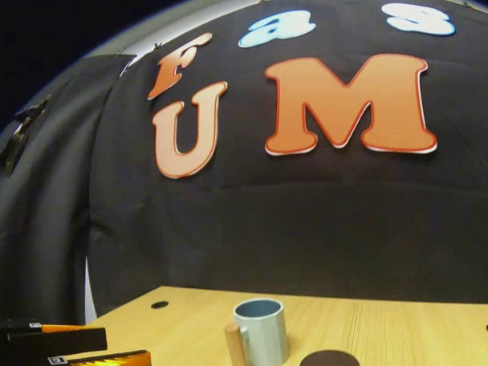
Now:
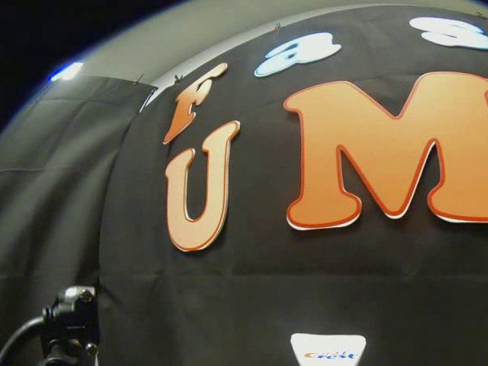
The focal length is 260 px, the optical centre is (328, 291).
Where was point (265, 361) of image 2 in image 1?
[245, 255]
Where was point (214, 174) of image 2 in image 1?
[205, 120]
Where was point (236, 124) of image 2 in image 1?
[224, 84]
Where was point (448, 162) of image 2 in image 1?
[377, 115]
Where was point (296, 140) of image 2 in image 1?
[273, 98]
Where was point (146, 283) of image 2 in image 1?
[135, 212]
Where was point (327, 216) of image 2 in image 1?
[294, 145]
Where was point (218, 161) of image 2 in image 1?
[208, 111]
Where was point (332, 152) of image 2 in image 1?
[299, 106]
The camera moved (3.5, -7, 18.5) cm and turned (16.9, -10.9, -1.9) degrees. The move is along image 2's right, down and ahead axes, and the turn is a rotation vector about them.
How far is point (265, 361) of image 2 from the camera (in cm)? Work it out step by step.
Match in image 1: (245, 255)
Lens distortion: too large to triangulate
Depth by eye ≈ 44.7 cm
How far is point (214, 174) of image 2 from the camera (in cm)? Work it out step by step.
Match in image 1: (205, 120)
Lens distortion: too large to triangulate
Depth by eye ≈ 43.3 cm
